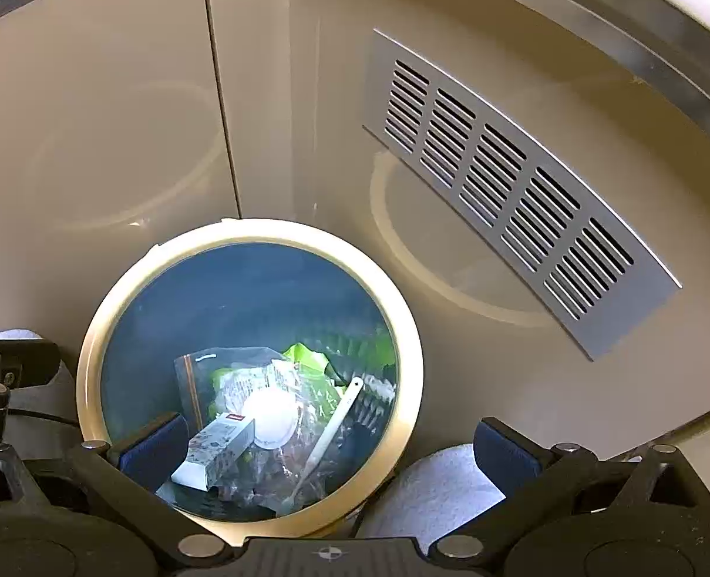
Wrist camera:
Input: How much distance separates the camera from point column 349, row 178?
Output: 15.1 inches.
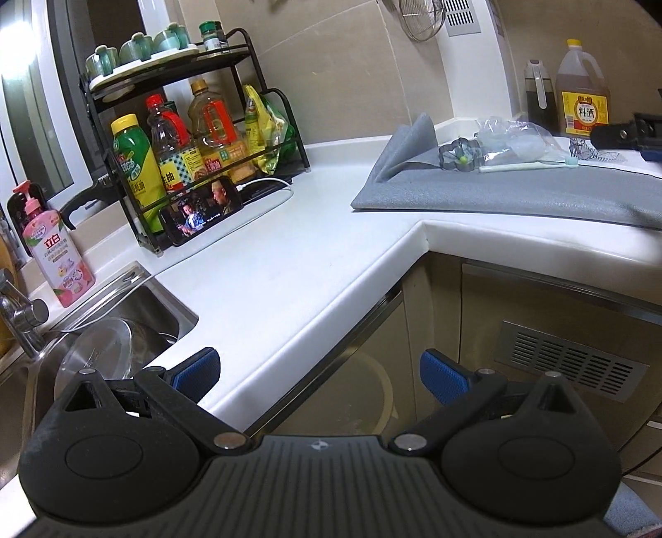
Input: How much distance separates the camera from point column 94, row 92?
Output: 15.2 inches.
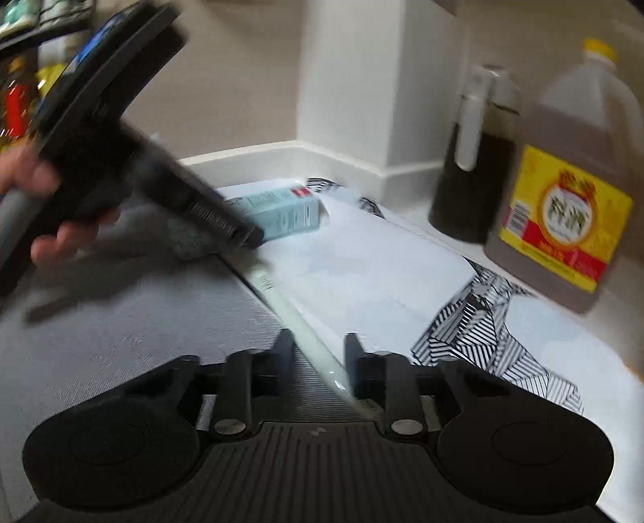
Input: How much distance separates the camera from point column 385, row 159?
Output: 11.6 inches.
